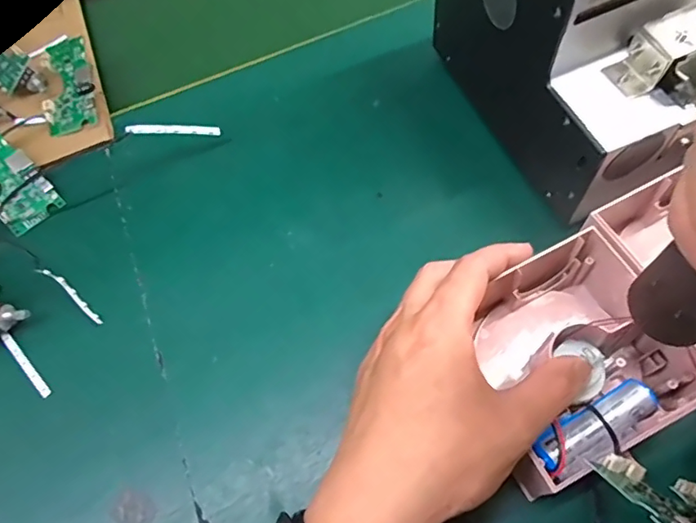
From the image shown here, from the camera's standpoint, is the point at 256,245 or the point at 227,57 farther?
the point at 227,57

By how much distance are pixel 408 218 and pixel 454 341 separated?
14.1cm

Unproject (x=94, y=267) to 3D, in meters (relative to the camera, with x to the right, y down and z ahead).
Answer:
(-0.171, 0.004, 0.350)

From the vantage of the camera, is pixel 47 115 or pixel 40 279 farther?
pixel 47 115

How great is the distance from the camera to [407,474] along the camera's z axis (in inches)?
7.79

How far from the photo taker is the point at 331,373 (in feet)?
1.022

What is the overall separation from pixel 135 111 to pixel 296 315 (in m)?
0.224

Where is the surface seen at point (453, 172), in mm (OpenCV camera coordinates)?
(73, -62, 358)

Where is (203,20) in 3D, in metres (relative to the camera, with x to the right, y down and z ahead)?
(-0.142, -0.235, 0.506)

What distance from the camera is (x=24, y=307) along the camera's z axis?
335 millimetres

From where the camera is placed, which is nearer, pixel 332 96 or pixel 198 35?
pixel 332 96

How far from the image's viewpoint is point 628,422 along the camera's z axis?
25.8 cm

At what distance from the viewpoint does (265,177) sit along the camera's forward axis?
1.218 ft

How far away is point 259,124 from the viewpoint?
15.34 inches

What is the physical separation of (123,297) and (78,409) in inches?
2.90

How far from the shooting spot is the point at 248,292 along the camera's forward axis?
334 mm

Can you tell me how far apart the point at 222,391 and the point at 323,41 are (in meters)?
0.296

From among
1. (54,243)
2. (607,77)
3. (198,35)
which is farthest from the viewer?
(198,35)

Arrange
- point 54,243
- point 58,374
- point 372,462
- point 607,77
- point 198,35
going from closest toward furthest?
point 372,462 → point 607,77 → point 58,374 → point 54,243 → point 198,35

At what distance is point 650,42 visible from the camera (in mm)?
266

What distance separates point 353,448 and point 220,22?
0.445 metres

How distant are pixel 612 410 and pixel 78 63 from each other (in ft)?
1.472

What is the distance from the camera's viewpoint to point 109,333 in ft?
1.086
